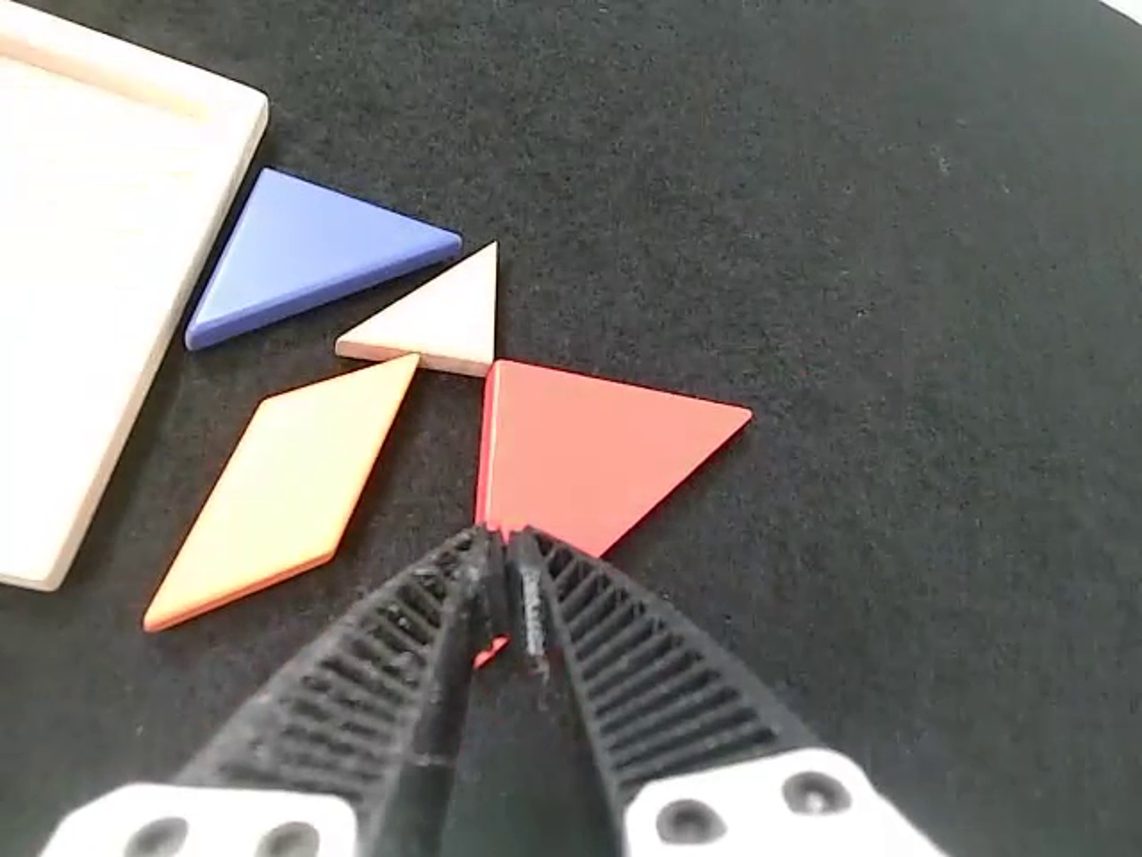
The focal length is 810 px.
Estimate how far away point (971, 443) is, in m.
0.228
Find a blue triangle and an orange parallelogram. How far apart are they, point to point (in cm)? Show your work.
Blue triangle: pixel (302, 250), depth ≈ 17.6 cm
Orange parallelogram: pixel (284, 482), depth ≈ 15.7 cm
Difference across the image ≈ 4.9 cm
Depth difference = 17.6 - 15.7 = 1.9 cm
Total distance = sqrt(difference across the image^2 + depth difference^2) = sqrt(4.9^2 + 1.9^2) = 5.3 cm
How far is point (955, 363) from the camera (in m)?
0.238
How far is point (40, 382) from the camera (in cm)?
15.2
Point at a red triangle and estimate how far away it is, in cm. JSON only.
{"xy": [582, 456], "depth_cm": 17.9}
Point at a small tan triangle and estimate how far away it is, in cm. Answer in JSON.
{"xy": [436, 322], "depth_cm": 18.2}
